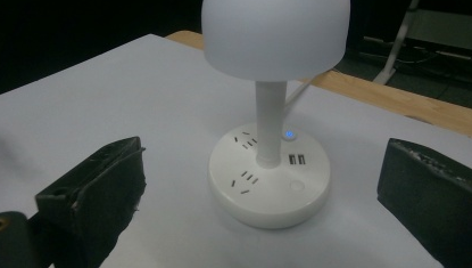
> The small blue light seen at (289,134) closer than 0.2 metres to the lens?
Nope.
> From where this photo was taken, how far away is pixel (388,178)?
Estimated at 81 millimetres.
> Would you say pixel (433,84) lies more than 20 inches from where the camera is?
Yep.
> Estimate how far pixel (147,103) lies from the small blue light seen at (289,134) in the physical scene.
It's about 223 millimetres.
